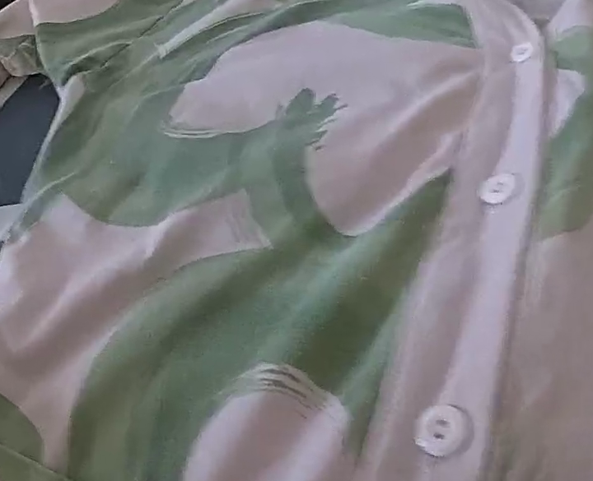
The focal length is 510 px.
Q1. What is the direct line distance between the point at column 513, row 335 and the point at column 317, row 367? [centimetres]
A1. about 6.3 cm

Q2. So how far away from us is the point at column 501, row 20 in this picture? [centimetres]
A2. about 24.7 cm

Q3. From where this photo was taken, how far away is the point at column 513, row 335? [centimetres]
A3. about 14.6 cm

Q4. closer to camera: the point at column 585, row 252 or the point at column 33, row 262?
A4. the point at column 585, row 252

